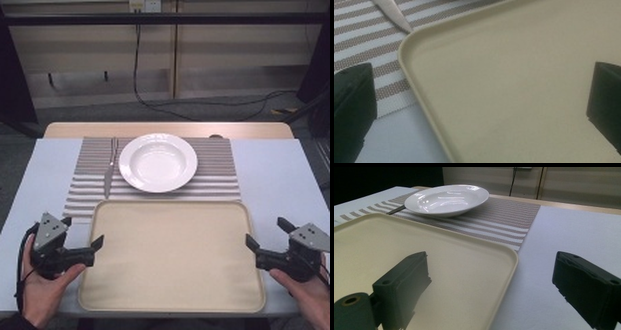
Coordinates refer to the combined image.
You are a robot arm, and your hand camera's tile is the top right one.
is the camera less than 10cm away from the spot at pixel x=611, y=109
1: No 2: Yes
2

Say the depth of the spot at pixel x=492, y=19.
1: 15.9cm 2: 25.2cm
2

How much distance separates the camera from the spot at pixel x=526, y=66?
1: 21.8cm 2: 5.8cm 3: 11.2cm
1

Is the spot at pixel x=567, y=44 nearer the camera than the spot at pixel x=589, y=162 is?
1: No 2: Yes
1

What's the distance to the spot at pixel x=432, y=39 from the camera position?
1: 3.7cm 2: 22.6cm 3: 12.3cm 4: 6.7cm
2

